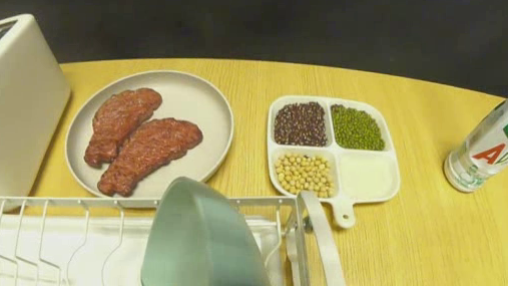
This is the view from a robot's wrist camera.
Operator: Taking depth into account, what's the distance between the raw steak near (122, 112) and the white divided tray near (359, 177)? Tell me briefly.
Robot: Best guess: 28.9 cm.
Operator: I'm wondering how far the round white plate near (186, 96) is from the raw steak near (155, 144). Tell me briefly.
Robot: Close to 9.7 cm.
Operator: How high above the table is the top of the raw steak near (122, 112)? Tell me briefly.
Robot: Its top is 2.8 cm up.
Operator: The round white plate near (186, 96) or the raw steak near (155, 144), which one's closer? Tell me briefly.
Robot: the raw steak
